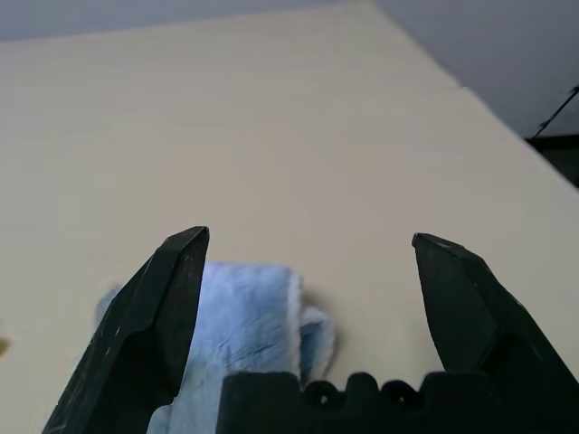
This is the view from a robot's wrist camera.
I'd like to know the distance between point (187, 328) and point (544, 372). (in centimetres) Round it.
8 centimetres
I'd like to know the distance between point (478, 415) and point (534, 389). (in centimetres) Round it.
2 centimetres
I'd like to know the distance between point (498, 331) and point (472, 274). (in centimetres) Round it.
2 centimetres
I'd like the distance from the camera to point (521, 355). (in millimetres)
75 millimetres
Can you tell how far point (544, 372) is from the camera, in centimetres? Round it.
7 centimetres
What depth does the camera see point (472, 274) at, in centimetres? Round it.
9 centimetres
